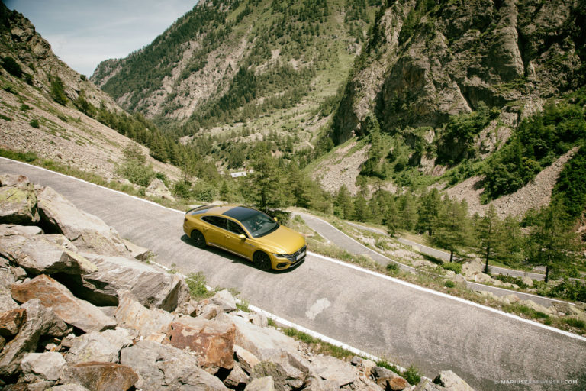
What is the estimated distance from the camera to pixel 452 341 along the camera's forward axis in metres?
6.12

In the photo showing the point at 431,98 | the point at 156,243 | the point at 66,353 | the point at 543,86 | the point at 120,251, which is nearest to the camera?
the point at 66,353

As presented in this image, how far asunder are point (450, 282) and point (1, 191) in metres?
12.4

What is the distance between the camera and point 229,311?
20.6ft

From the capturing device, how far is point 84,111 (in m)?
60.5

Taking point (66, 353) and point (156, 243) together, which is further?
point (156, 243)

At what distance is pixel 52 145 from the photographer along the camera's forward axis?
22.0 meters

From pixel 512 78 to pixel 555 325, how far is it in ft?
214

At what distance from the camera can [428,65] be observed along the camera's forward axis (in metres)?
61.3

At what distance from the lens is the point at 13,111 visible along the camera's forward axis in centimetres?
2555

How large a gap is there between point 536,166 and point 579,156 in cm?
466

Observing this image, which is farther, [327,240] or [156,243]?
[327,240]

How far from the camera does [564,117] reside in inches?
1626

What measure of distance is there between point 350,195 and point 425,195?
60.9ft

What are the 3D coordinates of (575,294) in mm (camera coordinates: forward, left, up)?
(15047, -17299, -6046)

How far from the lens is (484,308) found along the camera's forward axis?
7.03 m

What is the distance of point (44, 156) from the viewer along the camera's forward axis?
19531mm

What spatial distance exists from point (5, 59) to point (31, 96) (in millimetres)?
12117

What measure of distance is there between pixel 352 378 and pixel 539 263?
36.8 m

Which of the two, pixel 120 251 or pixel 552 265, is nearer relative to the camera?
pixel 120 251

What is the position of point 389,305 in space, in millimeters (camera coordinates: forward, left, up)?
(7191, -2823, -3225)

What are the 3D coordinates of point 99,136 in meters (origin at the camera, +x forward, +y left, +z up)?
(42.53, 33.46, 10.23)

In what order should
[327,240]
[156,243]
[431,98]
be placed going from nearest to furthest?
[156,243] → [327,240] → [431,98]
